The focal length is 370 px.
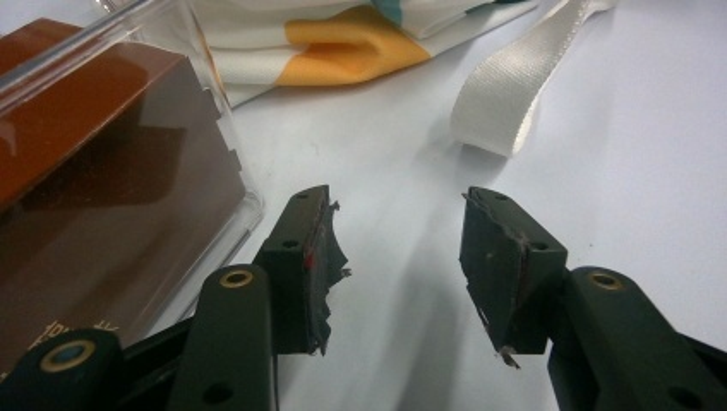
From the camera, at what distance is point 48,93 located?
7.6 centimetres

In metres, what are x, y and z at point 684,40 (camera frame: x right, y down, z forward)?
(0.171, -0.088, 0.197)

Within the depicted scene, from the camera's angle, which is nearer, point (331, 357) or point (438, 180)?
point (331, 357)

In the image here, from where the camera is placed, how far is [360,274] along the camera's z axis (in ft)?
0.40

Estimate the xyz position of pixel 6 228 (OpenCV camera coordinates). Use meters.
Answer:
(-0.062, 0.004, 0.064)

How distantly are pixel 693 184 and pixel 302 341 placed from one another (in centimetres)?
15.9

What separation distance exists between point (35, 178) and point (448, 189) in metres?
0.12

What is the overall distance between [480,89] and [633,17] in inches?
6.53

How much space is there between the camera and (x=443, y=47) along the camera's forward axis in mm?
180

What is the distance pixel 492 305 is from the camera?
0.265 ft

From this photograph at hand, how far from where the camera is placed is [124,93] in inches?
3.08

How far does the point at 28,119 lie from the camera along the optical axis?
72 mm

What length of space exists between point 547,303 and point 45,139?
101 millimetres

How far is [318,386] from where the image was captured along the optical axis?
0.10 meters

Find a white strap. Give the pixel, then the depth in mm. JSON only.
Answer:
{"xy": [501, 107], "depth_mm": 113}

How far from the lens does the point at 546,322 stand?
2.87 inches

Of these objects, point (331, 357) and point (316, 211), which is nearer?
point (316, 211)

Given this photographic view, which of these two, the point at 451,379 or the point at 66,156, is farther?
the point at 451,379
